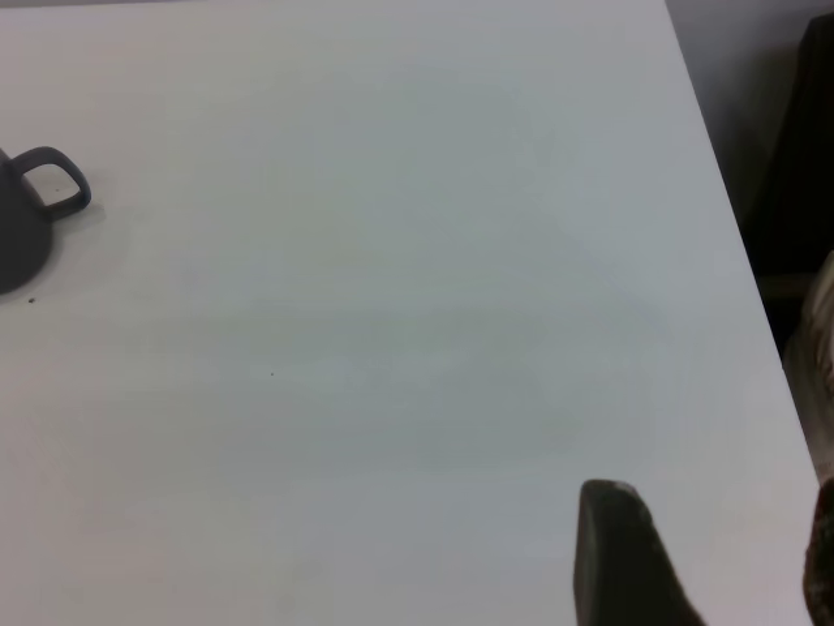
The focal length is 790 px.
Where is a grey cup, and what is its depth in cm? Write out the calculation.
Location: (20, 221)
Edges: (45, 146), (45, 265)
Size in the image = 265 − 146 = 119 px
True size ≈ 8.4 cm
Depth = focal length × true size ÷ size in the image = 790 × 8.4 ÷ 119 = 55.8 cm
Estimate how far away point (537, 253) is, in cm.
57.2
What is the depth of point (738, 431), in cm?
49.9
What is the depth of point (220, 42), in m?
0.692
